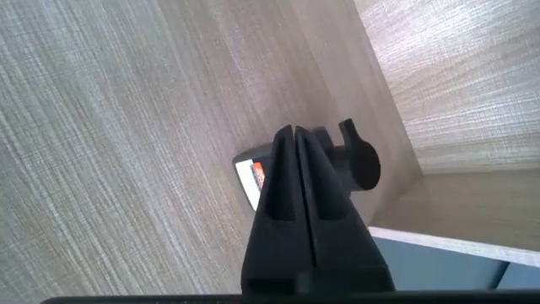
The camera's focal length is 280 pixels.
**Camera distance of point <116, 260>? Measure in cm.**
21.2 cm

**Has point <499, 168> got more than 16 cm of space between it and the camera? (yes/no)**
yes

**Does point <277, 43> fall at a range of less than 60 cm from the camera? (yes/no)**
yes

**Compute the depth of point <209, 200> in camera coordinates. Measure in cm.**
25.2 cm

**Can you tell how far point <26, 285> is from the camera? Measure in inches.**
7.3 in

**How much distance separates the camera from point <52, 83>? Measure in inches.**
8.1 in

